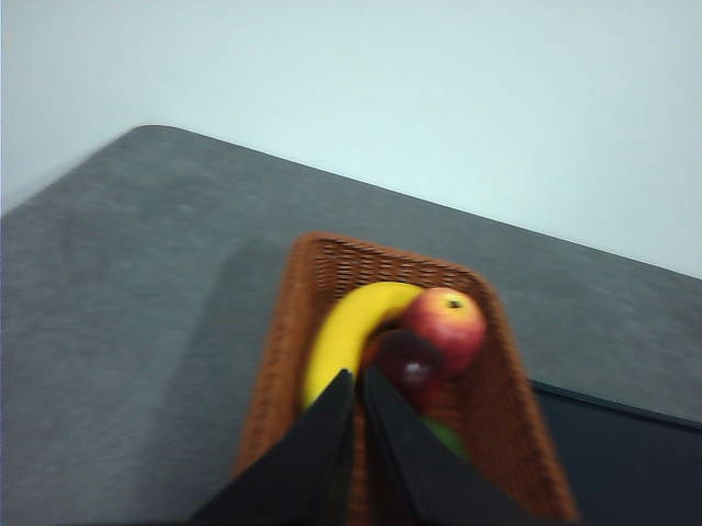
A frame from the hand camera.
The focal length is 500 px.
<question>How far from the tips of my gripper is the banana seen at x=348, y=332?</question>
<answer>Approx. 260 mm.</answer>
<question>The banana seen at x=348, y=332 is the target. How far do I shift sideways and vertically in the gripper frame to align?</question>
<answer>10 mm to the left, then 113 mm down.</answer>
